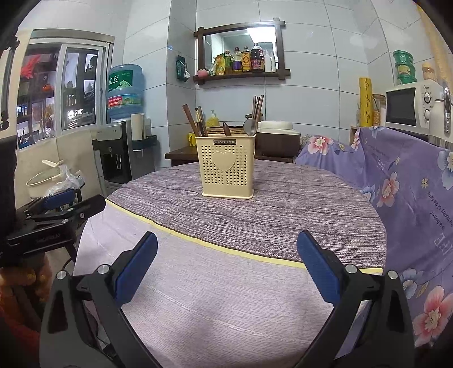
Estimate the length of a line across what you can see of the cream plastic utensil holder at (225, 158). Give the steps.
Real span ≈ 13.2 cm
Edge pixels: (199, 165), (253, 167)
Apparent span = √((253 - 199)² + (167 - 165)²) = 54 px
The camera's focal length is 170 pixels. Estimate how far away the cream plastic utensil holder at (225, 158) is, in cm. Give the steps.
Depth = focal length · real span / apparent span = 170 · 13.2 / 54 = 41.6 cm
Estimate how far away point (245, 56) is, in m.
1.050
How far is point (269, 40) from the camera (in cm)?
101.7
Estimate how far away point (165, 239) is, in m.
0.289
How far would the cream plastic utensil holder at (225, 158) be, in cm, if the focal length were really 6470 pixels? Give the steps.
Depth = focal length · real span / apparent span = 6470 · 13.2 / 54 = 1581.6 cm
